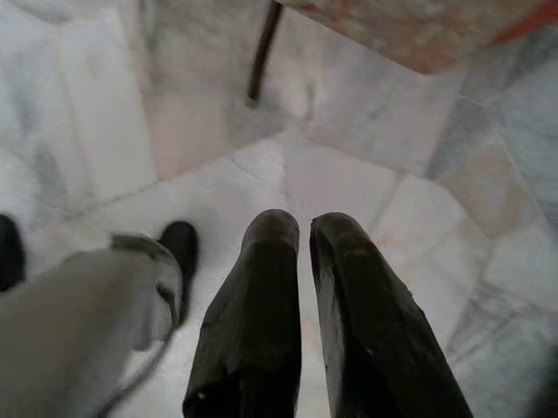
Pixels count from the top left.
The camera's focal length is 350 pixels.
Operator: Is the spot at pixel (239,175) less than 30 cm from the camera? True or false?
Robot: false
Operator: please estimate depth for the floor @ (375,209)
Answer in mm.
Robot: around 678 mm
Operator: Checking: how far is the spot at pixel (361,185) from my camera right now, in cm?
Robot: around 67.4 cm
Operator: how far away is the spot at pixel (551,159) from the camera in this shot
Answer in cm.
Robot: around 71.3 cm
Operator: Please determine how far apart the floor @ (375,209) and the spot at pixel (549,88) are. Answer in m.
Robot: around 0.445 m
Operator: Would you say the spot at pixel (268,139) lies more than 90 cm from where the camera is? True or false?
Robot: false
